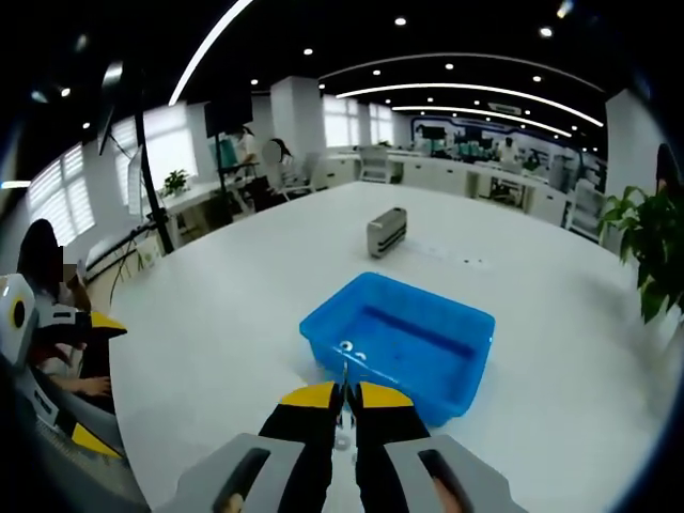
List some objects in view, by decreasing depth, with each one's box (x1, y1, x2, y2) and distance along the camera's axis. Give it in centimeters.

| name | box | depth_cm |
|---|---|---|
| black monitor | [422, 125, 446, 140] | 438.4 |
| black monitor | [465, 126, 482, 141] | 404.2 |
| white cabinet | [325, 159, 357, 188] | 327.3 |
| white office chair | [359, 146, 392, 184] | 272.7 |
| white cabinet | [402, 162, 432, 189] | 242.2 |
| white cabinet | [434, 166, 467, 196] | 216.4 |
| green potted plant | [162, 170, 188, 196] | 215.6 |
| white office chair | [280, 153, 321, 201] | 212.6 |
| black monitor | [204, 91, 253, 138] | 126.9 |
| gray rectangular box | [367, 207, 407, 259] | 39.1 |
| blue plastic bin | [300, 273, 495, 426] | 23.2 |

